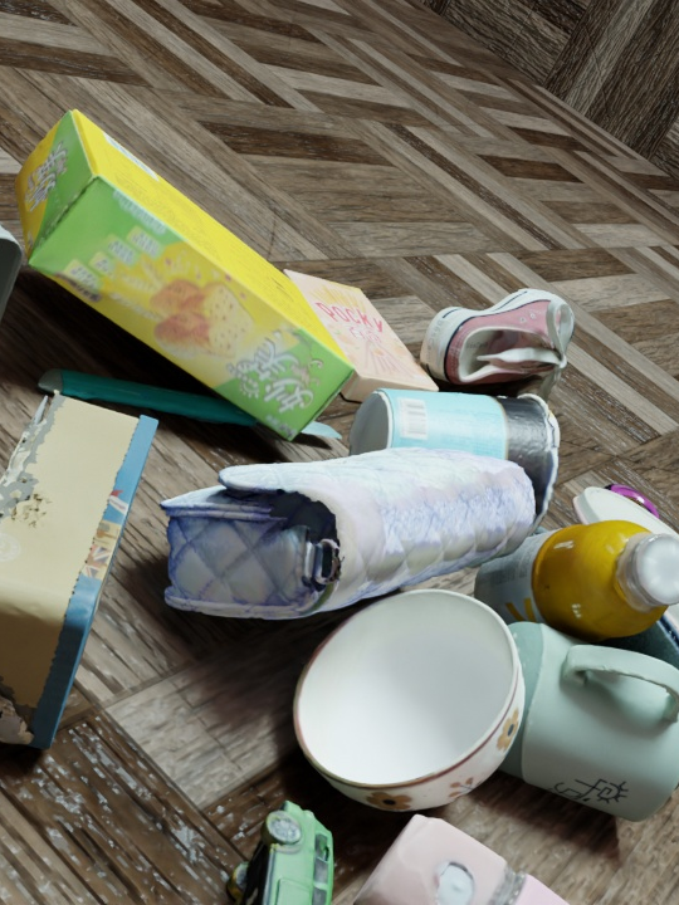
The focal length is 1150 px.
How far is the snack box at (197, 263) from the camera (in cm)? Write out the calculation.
Opposite edges: (23, 164), (328, 405)
Real span across the line of sight ≈ 25.5 cm
Span in the image = √((328 - 23)² + (405 - 164)²) = 389 px
Depth = focal length · real span / span in the image = 1150 · 25.5 / 389 = 75.4 cm
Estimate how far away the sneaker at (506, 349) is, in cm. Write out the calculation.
Opposite edges: (421, 342), (570, 342)
Real span across the line of sight ≈ 13.4 cm
Span in the image = 570 - 421 = 149 px
Depth = focal length · real span / span in the image = 1150 · 13.4 / 149 = 103.4 cm
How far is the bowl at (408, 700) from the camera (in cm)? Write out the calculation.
Opposite edges: (292, 700), (524, 700)
Real span across the line of sight ≈ 11.4 cm
Span in the image = 524 - 292 = 232 px
Depth = focal length · real span / span in the image = 1150 · 11.4 / 232 = 56.5 cm
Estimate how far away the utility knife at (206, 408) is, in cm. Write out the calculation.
Opposite edges: (41, 378), (340, 435)
Real span across the line of sight ≈ 20.2 cm
Span in the image = √((340 - 41)² + (435 - 378)²) = 304 px
Depth = focal length · real span / span in the image = 1150 · 20.2 / 304 = 76.4 cm
